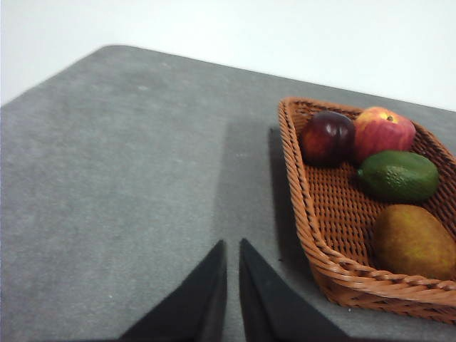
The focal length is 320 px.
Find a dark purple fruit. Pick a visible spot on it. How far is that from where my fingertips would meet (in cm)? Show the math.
Where the fingertips would meet: at (236, 249), depth ≈ 12.3 cm
Dark purple fruit: at (328, 138), depth ≈ 36.0 cm
Forward = object depth − fingertip depth = 36.0 − 12.3 = 23.7 cm
Right of the fingertips ≈ 10.4 cm
Down from the fingertips ≈ -6.6 cm
Distance = √(forward² + right² + down²) = √(23.7² + 10.4² + (-6.6)²) = 26.7 cm
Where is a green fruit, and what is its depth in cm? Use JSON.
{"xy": [397, 174], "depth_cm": 32.6}
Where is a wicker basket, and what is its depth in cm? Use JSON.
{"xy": [313, 235], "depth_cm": 21.5}
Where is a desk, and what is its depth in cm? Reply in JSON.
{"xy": [107, 186], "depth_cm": 30.7}
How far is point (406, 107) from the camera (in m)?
0.694
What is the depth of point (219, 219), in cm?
29.7
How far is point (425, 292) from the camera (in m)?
0.193
